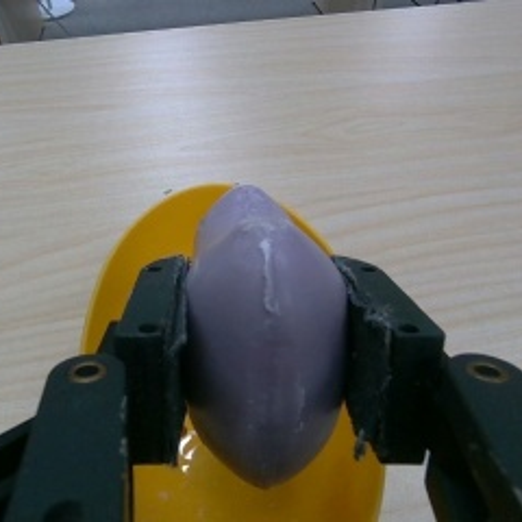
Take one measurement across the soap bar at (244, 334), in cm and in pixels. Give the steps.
Physical size ≈ 2.7 cm
Opposite edges: (189, 332), (343, 340)
Size in the image = √((343 - 189)² + (340 - 332)²) = 154 px
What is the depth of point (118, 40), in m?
0.369
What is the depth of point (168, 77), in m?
0.329
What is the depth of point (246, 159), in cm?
26.6
